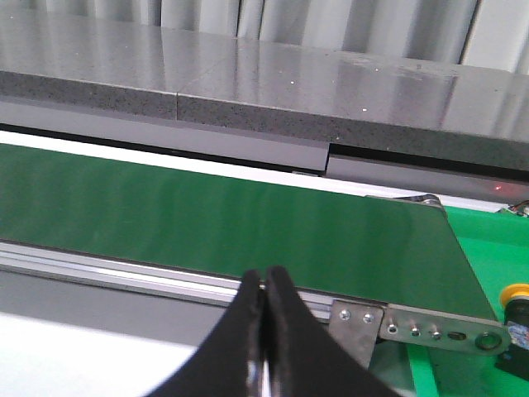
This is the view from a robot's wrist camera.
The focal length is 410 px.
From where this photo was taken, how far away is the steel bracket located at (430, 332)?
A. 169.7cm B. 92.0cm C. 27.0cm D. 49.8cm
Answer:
C. 27.0cm
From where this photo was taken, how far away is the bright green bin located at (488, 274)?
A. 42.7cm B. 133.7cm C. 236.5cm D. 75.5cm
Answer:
A. 42.7cm
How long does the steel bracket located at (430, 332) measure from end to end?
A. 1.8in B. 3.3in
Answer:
B. 3.3in
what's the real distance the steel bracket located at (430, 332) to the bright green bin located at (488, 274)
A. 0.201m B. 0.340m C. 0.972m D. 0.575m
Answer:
A. 0.201m
